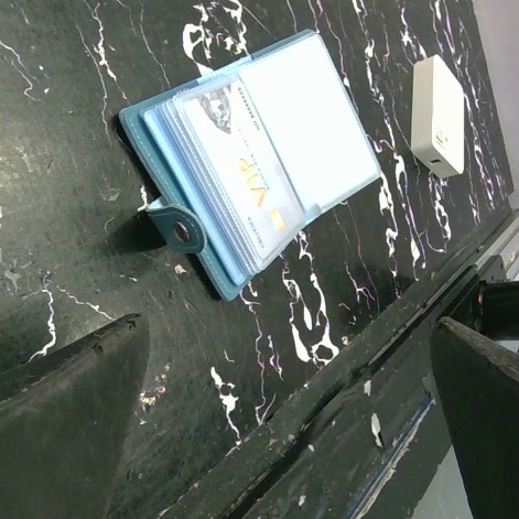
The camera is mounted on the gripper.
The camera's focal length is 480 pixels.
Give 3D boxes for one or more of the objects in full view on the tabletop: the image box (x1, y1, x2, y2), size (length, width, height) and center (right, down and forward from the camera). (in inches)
light blue plastic case: [120, 30, 380, 300]; [6.3, 3.9, 1.8]; [0.0, -2.1, 10.0] in

